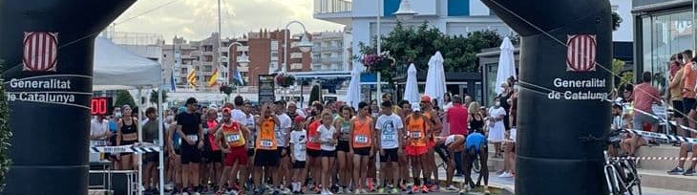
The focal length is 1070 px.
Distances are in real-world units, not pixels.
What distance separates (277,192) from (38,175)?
619 centimetres

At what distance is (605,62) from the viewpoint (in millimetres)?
15588

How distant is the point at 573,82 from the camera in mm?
15377

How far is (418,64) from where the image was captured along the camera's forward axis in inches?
1976

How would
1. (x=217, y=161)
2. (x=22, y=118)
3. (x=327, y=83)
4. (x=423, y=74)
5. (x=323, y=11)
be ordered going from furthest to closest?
(x=327, y=83) → (x=323, y=11) → (x=423, y=74) → (x=217, y=161) → (x=22, y=118)

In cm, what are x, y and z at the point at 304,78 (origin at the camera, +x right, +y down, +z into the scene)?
(-277, -116, 6645)

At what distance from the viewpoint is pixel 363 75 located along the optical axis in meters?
60.4

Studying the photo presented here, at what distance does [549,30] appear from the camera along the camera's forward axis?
50.1 ft

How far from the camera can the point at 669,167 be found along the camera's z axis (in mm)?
19779

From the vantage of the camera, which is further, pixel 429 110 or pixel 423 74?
pixel 423 74

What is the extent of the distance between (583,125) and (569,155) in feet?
1.55

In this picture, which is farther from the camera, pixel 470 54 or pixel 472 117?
pixel 470 54

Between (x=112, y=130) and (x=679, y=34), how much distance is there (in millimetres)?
13241

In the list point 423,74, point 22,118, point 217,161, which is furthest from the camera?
point 423,74

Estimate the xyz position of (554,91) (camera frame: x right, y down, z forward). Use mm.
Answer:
(2950, -89, 15400)

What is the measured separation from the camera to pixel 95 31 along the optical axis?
46.2ft

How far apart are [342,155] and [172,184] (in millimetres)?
3421

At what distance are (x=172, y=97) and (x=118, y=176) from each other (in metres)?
55.5

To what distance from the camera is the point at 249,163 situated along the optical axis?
19750 mm

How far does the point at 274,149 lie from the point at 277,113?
2.51 feet

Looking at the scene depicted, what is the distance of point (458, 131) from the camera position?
20.7m

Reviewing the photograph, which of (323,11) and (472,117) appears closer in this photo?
(472,117)

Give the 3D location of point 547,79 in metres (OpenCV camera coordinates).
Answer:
(2.86, -0.25, 15.44)
